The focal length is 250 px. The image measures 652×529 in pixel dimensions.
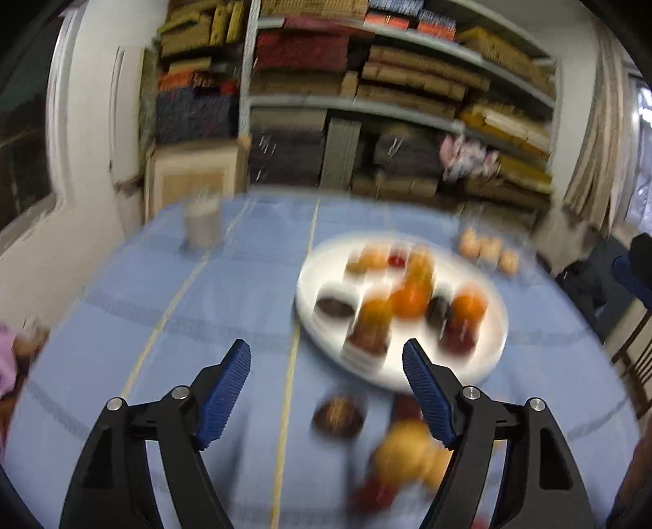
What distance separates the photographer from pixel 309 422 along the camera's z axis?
0.595 ft

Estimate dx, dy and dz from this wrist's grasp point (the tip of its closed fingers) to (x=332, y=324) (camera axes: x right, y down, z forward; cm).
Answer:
(0.6, 1.4, 12.1)

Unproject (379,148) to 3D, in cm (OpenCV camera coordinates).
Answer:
(26.9, -66.9, 116.5)

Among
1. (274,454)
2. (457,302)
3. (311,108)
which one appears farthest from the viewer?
(311,108)

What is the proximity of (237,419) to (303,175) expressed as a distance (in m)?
1.280

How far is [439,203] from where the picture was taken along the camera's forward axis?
128.8 centimetres

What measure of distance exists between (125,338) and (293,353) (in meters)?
0.198

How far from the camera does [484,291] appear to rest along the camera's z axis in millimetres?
301

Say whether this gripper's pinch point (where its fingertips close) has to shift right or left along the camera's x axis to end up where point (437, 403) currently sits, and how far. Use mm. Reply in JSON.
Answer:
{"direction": "right", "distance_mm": 38}

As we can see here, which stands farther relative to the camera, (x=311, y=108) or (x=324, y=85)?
(x=311, y=108)

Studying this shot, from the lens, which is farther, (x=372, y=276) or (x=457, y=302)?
(x=372, y=276)

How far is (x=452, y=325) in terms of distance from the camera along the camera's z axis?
22.7 centimetres

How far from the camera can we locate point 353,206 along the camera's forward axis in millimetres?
578

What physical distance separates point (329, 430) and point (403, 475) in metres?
0.065

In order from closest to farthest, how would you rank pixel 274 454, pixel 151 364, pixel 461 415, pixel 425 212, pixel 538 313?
pixel 461 415 → pixel 274 454 → pixel 151 364 → pixel 538 313 → pixel 425 212

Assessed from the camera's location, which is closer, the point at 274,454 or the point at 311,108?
the point at 274,454

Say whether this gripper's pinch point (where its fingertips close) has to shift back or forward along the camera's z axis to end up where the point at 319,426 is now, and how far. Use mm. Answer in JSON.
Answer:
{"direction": "forward", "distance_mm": 36}

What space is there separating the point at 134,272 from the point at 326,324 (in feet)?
1.004

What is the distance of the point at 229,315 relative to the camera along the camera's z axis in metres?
0.269

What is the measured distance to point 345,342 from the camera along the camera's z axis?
225 mm

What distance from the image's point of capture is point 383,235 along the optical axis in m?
0.482

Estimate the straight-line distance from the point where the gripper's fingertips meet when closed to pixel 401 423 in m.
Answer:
0.102

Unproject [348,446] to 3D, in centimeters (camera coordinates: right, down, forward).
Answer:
(1.7, 13.5, 16.6)

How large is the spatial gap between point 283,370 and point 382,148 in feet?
4.103

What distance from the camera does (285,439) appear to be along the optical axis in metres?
0.166

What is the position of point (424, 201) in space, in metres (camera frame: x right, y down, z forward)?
(0.545, -0.423, 1.287)

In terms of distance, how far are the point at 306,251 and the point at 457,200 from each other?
1243 mm
